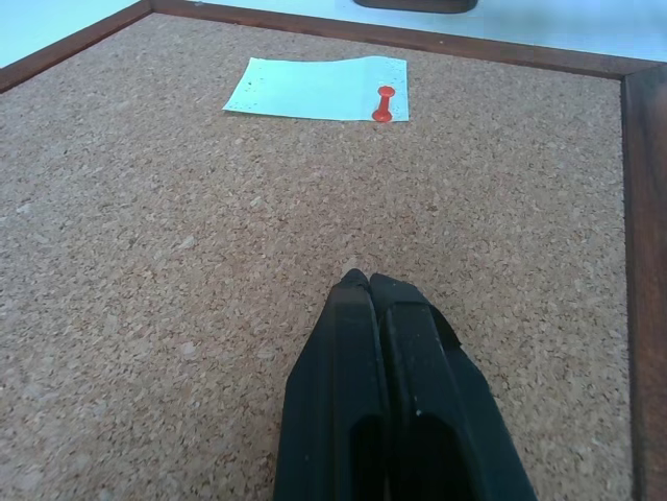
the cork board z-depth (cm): 11.9
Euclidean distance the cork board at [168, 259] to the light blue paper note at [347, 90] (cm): 10.9
